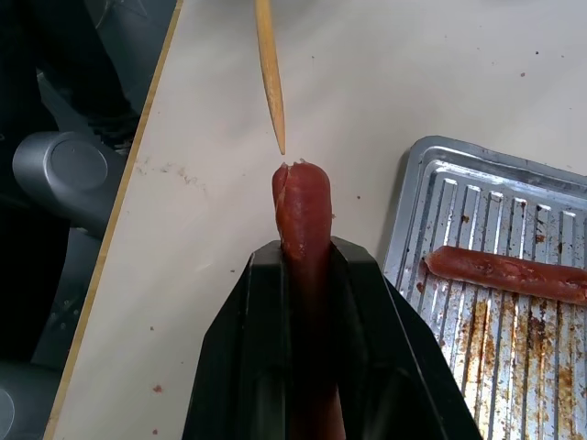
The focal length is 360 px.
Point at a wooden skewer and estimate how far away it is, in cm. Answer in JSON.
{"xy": [268, 52], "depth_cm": 11.5}
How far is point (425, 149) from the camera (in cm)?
21.1
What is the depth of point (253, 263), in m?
0.080
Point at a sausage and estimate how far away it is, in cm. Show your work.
Position in the image: (561, 283)
Endpoints: (504, 289), (510, 257)
Span in the image = sqrt((510 - 504)^2 + (289 - 257)^2) = 33 px
True span ≈ 1.6 cm
Distance from the camera = focal length * true span / span in the image = 360 * 1.6 / 33 = 17.5 cm
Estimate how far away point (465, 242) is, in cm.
19.3
